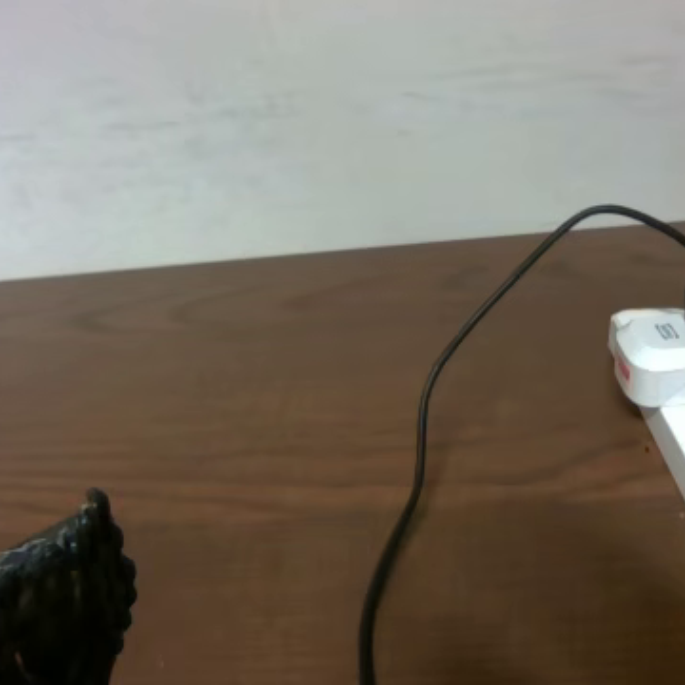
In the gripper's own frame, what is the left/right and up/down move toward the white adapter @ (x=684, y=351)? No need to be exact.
138 millimetres right / 70 millimetres down
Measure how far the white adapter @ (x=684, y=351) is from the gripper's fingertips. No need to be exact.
about 273 millimetres
